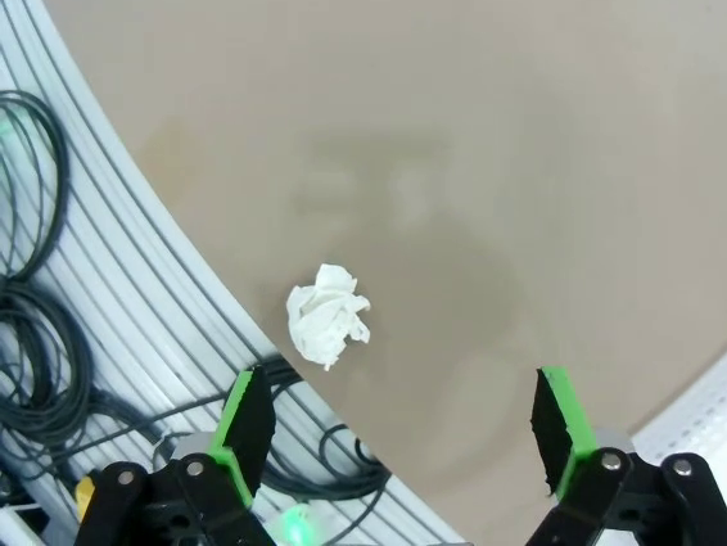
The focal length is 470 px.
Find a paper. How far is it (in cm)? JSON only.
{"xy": [324, 308], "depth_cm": 24.6}
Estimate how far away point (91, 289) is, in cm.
41.3
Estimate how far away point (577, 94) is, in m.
0.27
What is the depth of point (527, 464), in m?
0.31
